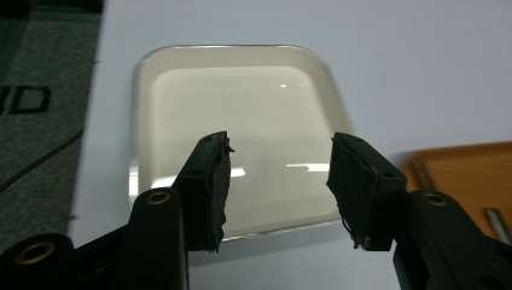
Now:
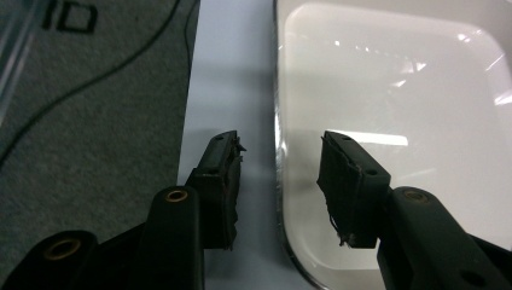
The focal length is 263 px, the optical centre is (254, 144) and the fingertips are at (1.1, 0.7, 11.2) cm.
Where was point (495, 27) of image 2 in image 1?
[306, 67]
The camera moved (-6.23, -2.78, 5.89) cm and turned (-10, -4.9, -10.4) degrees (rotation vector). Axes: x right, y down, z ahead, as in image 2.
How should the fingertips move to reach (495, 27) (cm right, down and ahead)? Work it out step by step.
Same point in image 1: (306, 67)
Lens distortion: small
With the camera's turn undone = (306, 67) rotated by (10, 4.9, 10.4) degrees = (353, 26)
Parallax in x = 353 - 495 = -142 px
Pixels from centre = 353 - 254 = 99 px
Depth = (focal length * move right - pixels from centre * move ahead) / parallax = (263 * (-6.23) - 99 * 5.89) / (-142) = (-1638.49 - 583.11) / (-142) = -2221.6 / (-142) = 15.6 cm
Right of the camera = (x - centre x) * depth / focal length = (495 - 254) * 15.6 / 263 = 14.3 cm
Down from the camera = (y - centre y) * depth / focal length = (27 - 144) * 15.6 / 263 = -6.9 cm
Offset = (right, down, depth) - fingertips = (14.3, -6.9, 15.6) - (1.1, 0.7, 11.2) = (13.2, -7.6, 4.4) cm
Is that point where the fingertips would close? no
